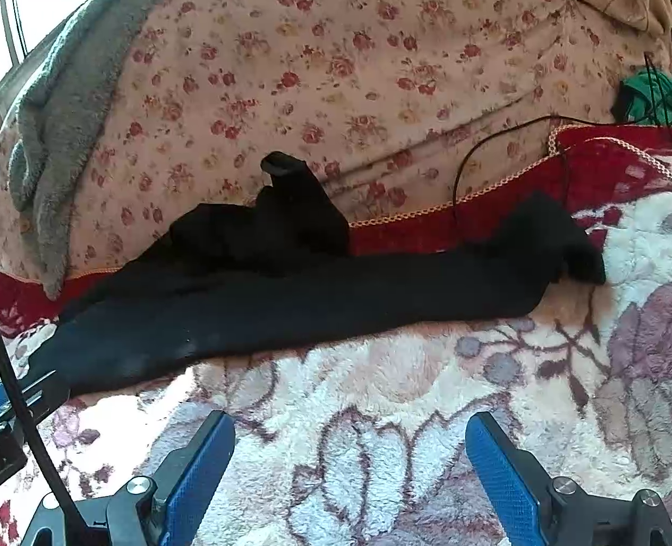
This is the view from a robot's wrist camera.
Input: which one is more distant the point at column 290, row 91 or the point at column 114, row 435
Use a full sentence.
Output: Seen from the camera, of the point at column 290, row 91 and the point at column 114, row 435 the further one is the point at column 290, row 91.
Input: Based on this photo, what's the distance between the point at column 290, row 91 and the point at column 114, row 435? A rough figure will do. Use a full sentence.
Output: Measured in 3D, the distance from the point at column 290, row 91 to the point at column 114, row 435 is 18 inches.
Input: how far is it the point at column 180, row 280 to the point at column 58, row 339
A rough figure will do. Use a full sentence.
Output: The segment joining the point at column 180, row 280 and the point at column 58, row 339 has a length of 7 inches.
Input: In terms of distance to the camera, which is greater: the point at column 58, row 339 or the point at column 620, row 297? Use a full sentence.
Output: Between the point at column 58, row 339 and the point at column 620, row 297, the greater distance from the camera belongs to the point at column 58, row 339.
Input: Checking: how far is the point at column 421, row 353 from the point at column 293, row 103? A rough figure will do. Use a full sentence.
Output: The point at column 293, row 103 lies at a distance from the point at column 421, row 353 of about 14 inches.
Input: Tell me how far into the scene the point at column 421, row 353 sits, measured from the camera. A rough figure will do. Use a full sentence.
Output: The point at column 421, row 353 has a depth from the camera of 9 inches.
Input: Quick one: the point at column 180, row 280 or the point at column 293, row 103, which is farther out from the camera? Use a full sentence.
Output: Between the point at column 293, row 103 and the point at column 180, row 280, the object deeper in the scene is the point at column 293, row 103.
